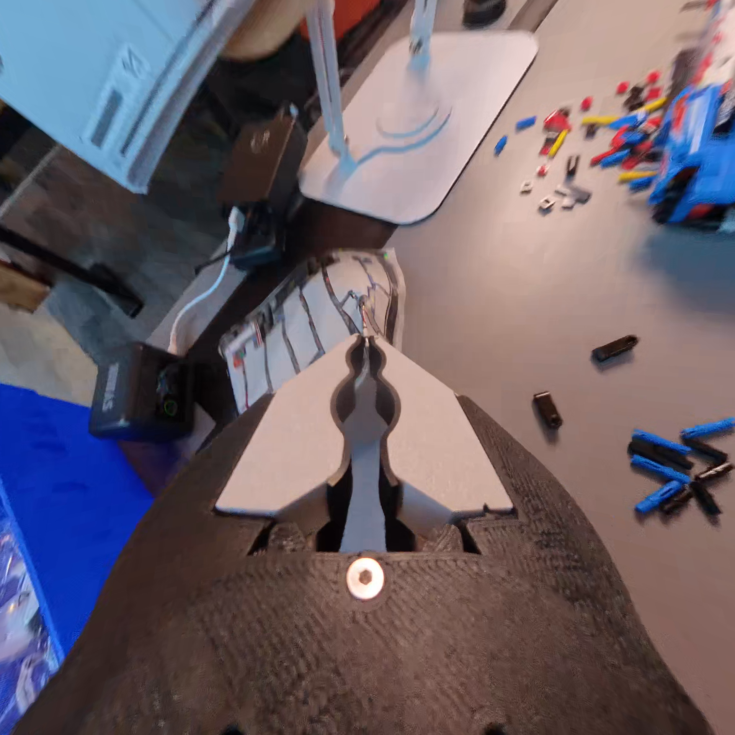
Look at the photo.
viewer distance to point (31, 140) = 250.2 centimeters
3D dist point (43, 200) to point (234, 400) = 318.3 centimeters
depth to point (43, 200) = 221.1 centimeters
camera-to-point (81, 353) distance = 149.8 centimeters
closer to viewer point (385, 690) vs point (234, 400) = point (385, 690)
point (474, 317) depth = 22.9 centimeters
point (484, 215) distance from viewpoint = 25.2 centimeters
